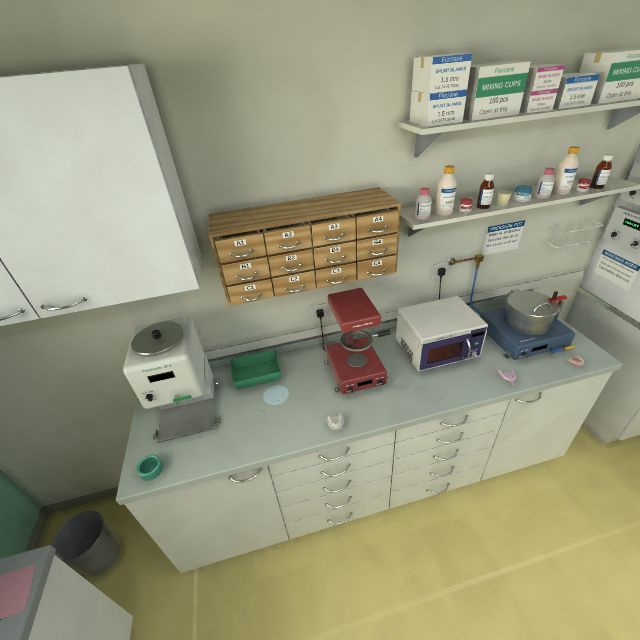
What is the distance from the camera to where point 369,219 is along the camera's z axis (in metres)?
1.34

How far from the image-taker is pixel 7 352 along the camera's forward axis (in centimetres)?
154.7

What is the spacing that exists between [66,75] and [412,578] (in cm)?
236.1

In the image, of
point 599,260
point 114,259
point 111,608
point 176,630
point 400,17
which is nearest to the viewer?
point 114,259

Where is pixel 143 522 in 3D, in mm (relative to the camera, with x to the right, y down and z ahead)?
(-725, 832, 1476)

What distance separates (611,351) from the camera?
6.908ft

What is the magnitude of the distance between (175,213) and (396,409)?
114.7 cm

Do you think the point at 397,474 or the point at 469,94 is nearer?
the point at 469,94

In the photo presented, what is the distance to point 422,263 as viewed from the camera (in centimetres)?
182.6

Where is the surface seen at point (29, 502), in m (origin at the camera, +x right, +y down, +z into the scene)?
(-1.671, 1.050, 2.066)

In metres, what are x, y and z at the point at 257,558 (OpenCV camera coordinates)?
(-0.334, 1.276, 1.921)

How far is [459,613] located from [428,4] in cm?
249.6

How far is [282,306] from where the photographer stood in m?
1.76

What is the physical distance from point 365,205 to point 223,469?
1.15 m

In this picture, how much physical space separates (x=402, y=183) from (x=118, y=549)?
2.41 metres

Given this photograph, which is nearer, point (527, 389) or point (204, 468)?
point (204, 468)

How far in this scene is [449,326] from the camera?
5.402 feet

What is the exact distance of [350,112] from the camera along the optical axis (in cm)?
134.4

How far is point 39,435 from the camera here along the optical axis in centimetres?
184.6

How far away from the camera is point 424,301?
6.488 feet

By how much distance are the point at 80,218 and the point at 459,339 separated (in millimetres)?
1502

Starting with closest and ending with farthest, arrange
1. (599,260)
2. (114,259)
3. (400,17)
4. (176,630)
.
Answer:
(114,259), (400,17), (176,630), (599,260)
